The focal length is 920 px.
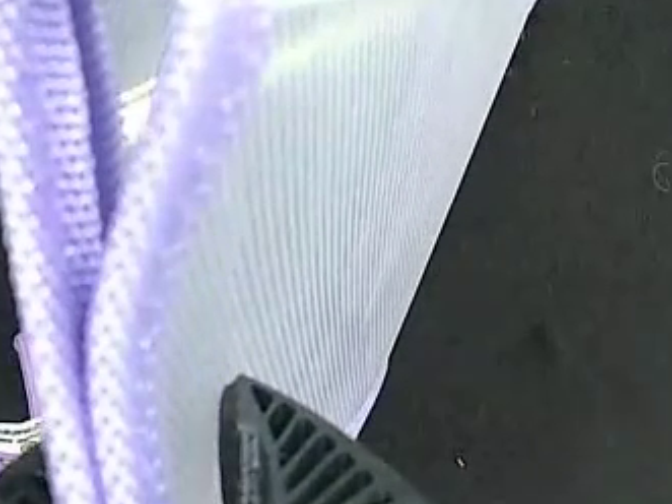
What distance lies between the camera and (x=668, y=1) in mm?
269

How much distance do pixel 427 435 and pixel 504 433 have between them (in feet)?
0.084

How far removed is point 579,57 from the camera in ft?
0.876

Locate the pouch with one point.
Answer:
(321, 198)

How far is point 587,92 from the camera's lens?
0.270m

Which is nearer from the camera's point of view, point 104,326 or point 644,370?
point 104,326

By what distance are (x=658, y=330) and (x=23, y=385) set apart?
194 mm

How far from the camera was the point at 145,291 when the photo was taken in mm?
94

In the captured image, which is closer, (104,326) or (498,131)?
(104,326)

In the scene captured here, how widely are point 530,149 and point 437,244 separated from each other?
3.8 cm

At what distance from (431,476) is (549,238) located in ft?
0.273

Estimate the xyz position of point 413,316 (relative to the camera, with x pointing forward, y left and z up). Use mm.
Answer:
(275, -23, -19)

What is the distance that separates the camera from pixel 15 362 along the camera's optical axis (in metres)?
0.249

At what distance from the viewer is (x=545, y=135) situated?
0.270m

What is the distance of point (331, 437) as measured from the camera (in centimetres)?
11.9

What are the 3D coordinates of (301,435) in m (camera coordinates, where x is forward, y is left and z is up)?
(0.121, 0.005, -0.024)

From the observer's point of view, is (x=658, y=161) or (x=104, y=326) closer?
(x=104, y=326)

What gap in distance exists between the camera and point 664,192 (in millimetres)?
284
